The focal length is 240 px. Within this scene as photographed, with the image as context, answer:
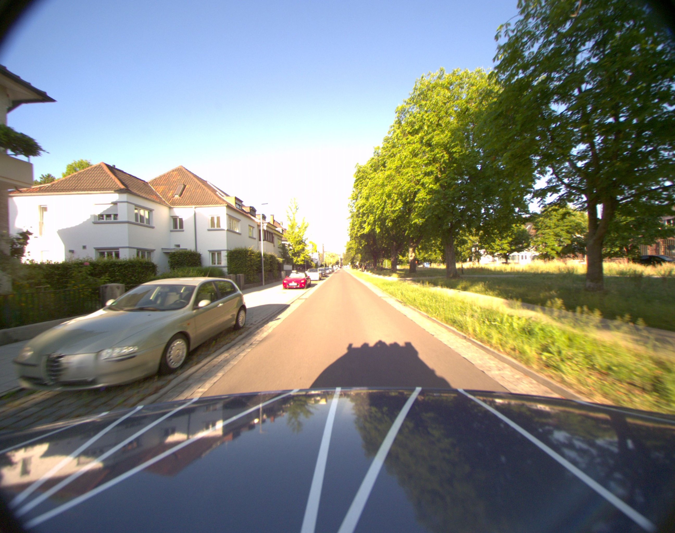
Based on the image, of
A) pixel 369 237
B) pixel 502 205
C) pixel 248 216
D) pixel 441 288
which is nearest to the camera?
pixel 502 205

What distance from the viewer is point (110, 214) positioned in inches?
637

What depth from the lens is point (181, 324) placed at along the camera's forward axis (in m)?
3.96

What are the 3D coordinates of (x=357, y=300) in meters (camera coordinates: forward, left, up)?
(11.89, -0.92, -1.56)

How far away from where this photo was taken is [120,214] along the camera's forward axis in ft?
52.5

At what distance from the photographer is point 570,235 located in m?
34.6

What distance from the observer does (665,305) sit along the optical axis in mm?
6187

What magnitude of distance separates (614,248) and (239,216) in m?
41.2

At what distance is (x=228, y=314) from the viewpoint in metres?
5.48

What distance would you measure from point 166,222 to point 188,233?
187cm

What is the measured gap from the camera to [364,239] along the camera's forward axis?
39.8m

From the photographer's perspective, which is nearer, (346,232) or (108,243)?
(108,243)

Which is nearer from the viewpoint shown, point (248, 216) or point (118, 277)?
point (118, 277)

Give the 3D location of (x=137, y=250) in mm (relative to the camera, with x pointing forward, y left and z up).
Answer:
(16839, 14298, 1316)

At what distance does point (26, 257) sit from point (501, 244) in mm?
57686

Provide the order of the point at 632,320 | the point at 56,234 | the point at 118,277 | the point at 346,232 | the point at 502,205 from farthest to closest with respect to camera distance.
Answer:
the point at 346,232
the point at 56,234
the point at 502,205
the point at 118,277
the point at 632,320

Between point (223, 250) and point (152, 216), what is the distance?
18.2 ft

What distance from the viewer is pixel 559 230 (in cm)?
3428

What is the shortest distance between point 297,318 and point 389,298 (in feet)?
19.3

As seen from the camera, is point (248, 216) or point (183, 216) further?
point (248, 216)

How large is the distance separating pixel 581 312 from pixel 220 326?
9185mm

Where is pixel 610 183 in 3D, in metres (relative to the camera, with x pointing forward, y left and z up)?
(6.36, -7.28, 2.30)

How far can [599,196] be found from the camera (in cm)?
711
